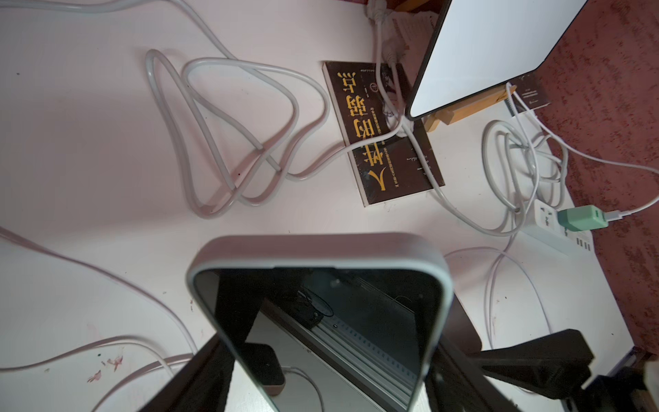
distance from camera to the white tabletop seen at (90,295) (mm):
202
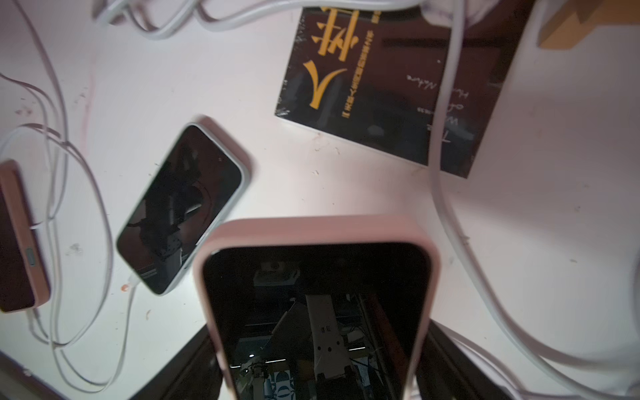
distance from camera to point (77,26) (mm):
222
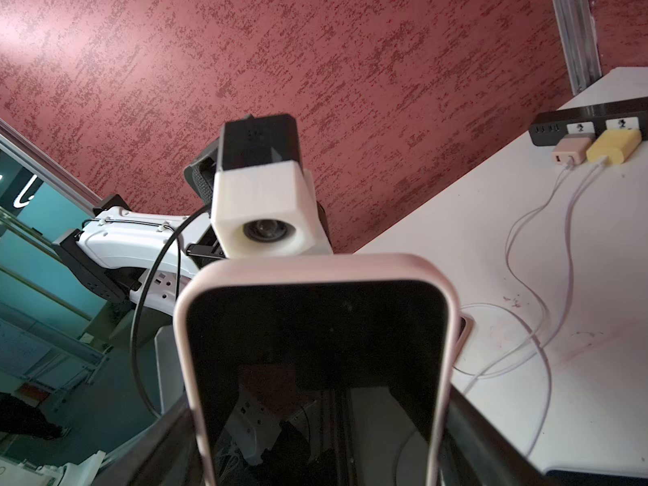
distance from camera to point (279,61) (mm):
531
